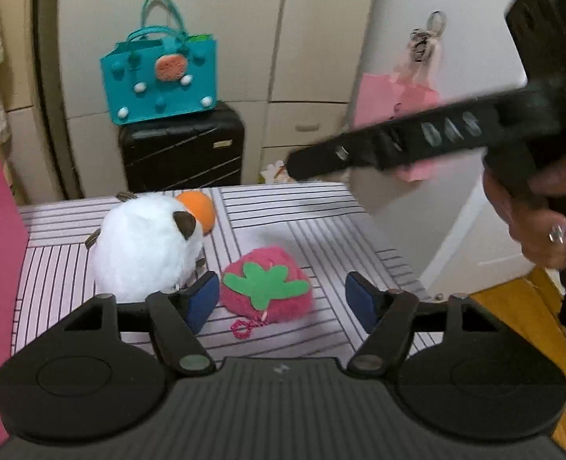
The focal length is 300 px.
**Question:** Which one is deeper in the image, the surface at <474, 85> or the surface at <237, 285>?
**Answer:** The surface at <474, 85>

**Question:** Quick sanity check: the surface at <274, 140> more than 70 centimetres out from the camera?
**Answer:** Yes

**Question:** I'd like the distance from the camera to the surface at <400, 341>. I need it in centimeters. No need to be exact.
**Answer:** 7 centimetres

